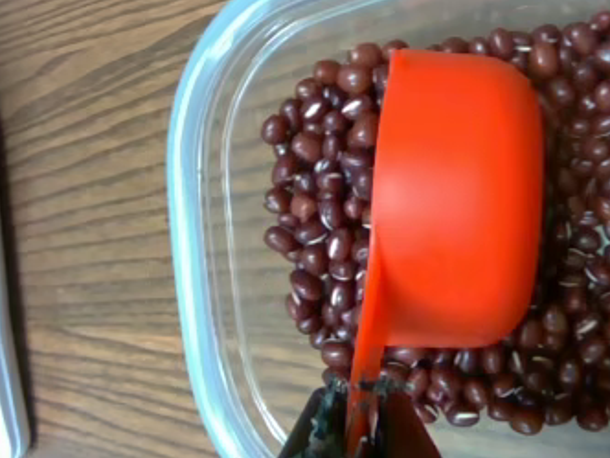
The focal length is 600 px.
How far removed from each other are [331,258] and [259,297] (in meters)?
0.077

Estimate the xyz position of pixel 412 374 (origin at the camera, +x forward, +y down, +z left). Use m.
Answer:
(0.146, 0.036, -0.027)

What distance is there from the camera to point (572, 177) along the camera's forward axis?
133 mm

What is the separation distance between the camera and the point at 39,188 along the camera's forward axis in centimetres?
28.3

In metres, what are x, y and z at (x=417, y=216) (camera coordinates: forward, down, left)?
(0.106, -0.002, -0.020)

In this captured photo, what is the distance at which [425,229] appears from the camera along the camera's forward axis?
10.6cm

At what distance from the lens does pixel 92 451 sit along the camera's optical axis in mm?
278

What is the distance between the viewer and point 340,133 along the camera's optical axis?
0.139 meters

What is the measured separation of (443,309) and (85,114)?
201mm

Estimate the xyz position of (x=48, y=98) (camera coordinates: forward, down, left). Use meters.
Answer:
(0.274, -0.058, 0.111)

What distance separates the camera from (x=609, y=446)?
15.3 centimetres

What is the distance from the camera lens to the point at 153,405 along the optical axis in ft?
0.829

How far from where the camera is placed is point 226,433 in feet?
0.422

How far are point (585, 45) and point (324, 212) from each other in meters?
0.069

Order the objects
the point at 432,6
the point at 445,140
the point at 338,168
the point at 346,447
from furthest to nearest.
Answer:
the point at 432,6 → the point at 338,168 → the point at 445,140 → the point at 346,447

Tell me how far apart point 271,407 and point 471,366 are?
9.7 centimetres

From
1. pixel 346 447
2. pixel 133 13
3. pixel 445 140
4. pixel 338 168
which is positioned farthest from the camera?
pixel 133 13

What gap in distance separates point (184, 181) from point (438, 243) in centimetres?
5.6

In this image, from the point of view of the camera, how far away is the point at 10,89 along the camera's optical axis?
29.0 cm

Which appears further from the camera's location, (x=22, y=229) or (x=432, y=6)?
(x=22, y=229)

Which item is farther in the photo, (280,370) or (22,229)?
(22,229)

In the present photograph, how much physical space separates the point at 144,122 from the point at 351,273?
0.134 m

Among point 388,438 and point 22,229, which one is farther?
point 22,229
